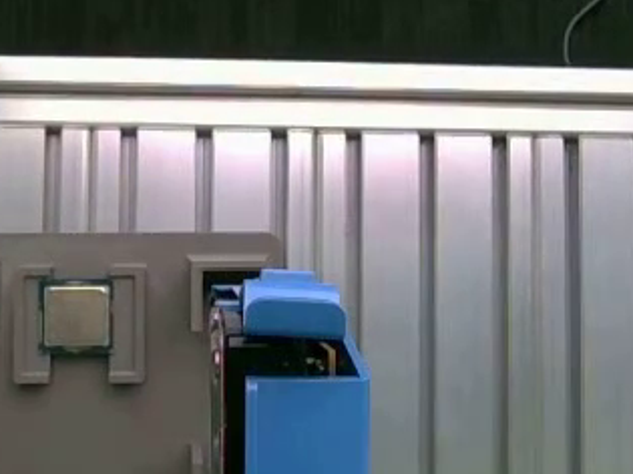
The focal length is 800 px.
Next, the distance between the grey parts tray located at <85, 426> and the surface at <467, 314>. Use a full sentence. Answer: The distance from the grey parts tray located at <85, 426> to the surface at <467, 314> is 21 cm.
How far does the grey parts tray located at <85, 426> lie from the point of view of this shot? Use a full sentence. Answer: Looking through the camera, the grey parts tray located at <85, 426> is about 39 cm away.
I want to know how far the surface at <87, 342> is from the camera. Use a full sentence. Answer: The distance between the lens and the surface at <87, 342> is 38 cm.
Depth to the surface at <491, 422>, please. Use a full sentence. Answer: From the lens, the surface at <491, 422> is about 44 cm away.
Depth to the surface at <467, 314>, please. Use a full sentence. Answer: Along the camera's viewing axis, the surface at <467, 314> is 43 cm out.
Find the depth of the surface at <276, 71>. Use a full sentence. Answer: From the lens, the surface at <276, 71> is about 42 cm away.
